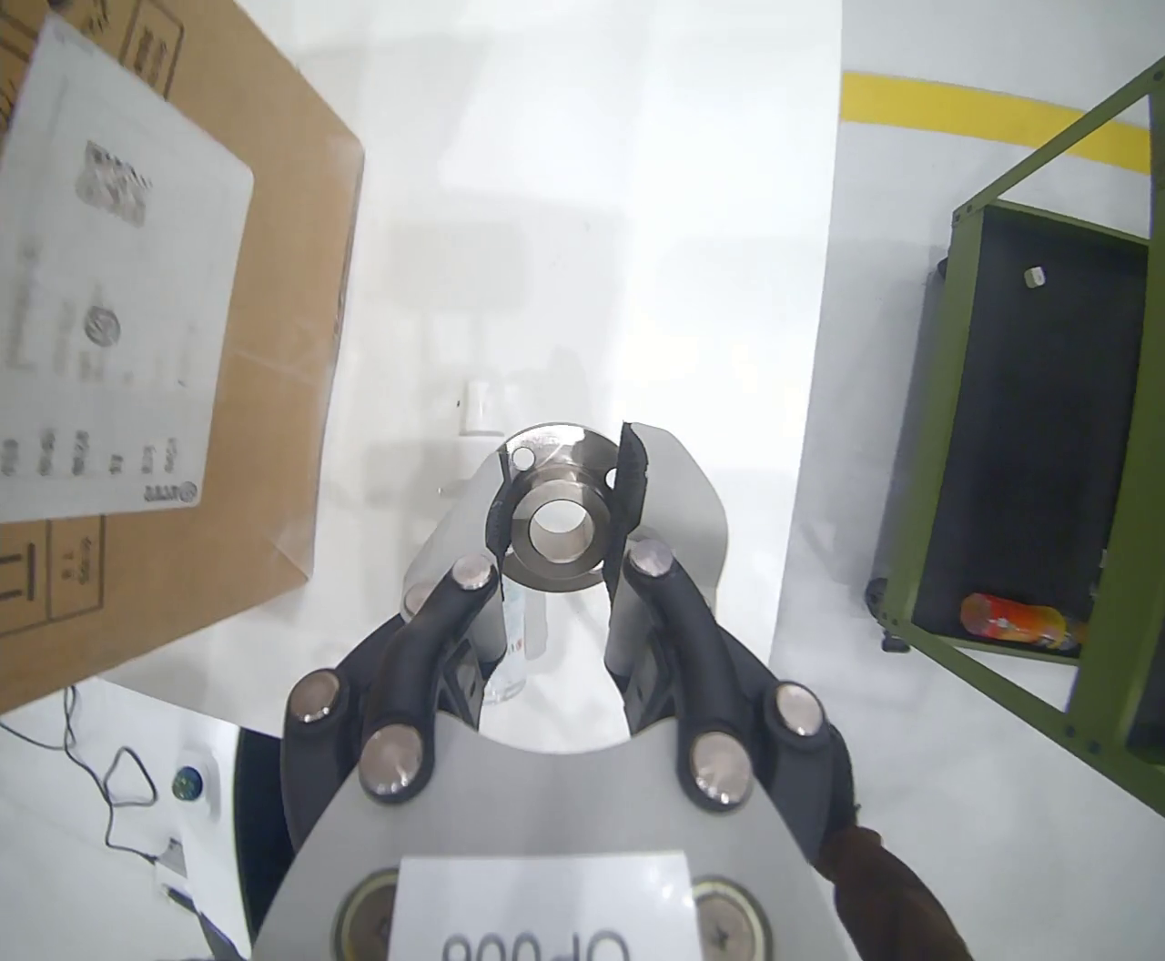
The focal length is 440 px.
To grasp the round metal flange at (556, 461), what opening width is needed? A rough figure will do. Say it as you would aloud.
Twenty-five millimetres
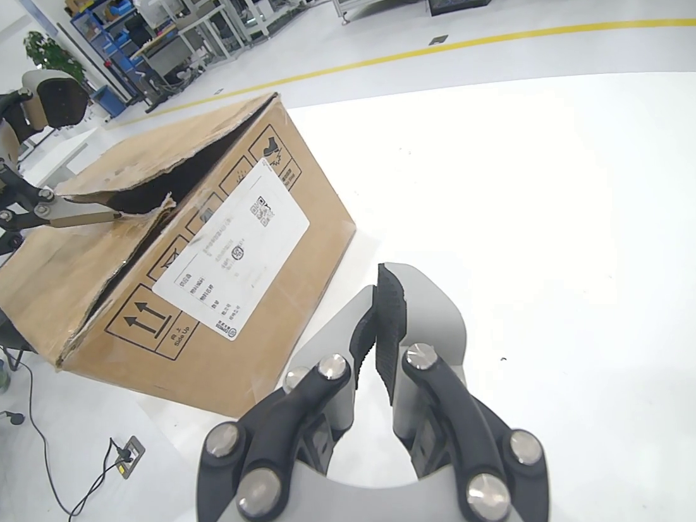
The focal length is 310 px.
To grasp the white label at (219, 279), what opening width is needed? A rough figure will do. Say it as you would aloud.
Sixty-nine millimetres
